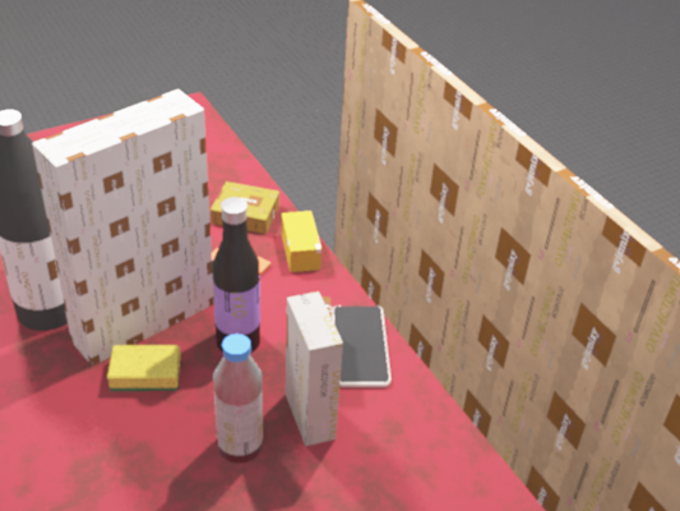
1. Next: depth of the box at (301, 242) minus depth of the bottle at (236, 279).
Options: 37.8 centimeters | 67.9 centimeters | 21.1 centimeters
21.1 centimeters
2. Next: depth of pixel (155, 90) minus depth of pixel (468, 150).
Options: 58.5 centimeters | 618.5 centimeters | 128.4 centimeters | 281.9 centimeters
128.4 centimeters
3. Next: depth of the phone at (362, 345) minus depth of pixel (317, 404).
Options: 9.8 centimeters | 16.7 centimeters
16.7 centimeters
4. Guess how far pixel (235, 383) is from the lens.
Options: 224.9 centimeters | 104.4 centimeters
104.4 centimeters
5. How far into the scene is pixel (260, 408), counting from the camera?
Options: 179.6 centimeters | 109.2 centimeters | 66.4 centimeters | 295.4 centimeters
109.2 centimeters
6. What's the depth of pixel (123, 239) in this frame?
Options: 238.8 centimeters | 114.7 centimeters
114.7 centimeters
7. How much is the distance from the bottle at (236, 279) to the box at (301, 242)?
Options: 38.2 centimeters | 13.6 centimeters | 22.8 centimeters
22.8 centimeters
